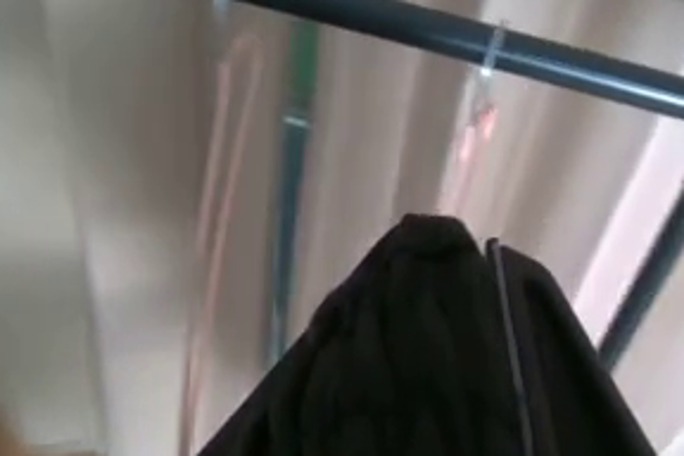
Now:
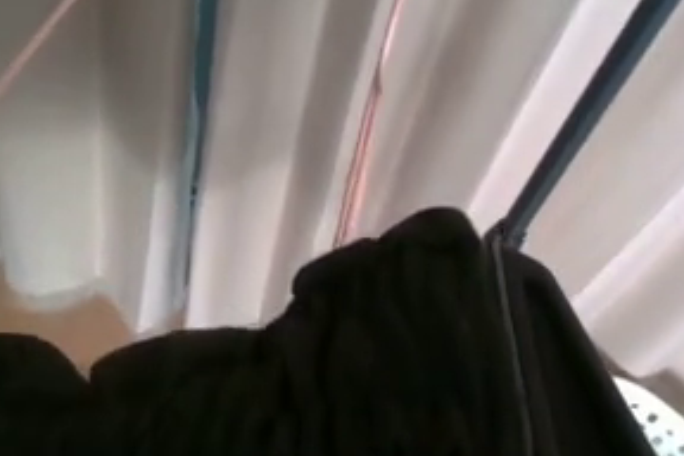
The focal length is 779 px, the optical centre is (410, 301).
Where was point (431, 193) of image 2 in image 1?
hidden
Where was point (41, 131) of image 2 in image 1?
[143, 350]
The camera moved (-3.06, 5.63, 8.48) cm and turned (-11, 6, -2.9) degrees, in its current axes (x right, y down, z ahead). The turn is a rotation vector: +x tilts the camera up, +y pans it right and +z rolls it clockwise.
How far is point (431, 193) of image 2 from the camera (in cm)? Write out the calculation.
In image 1: hidden, so can't triangulate
Depth by eye ≈ 100.9 cm
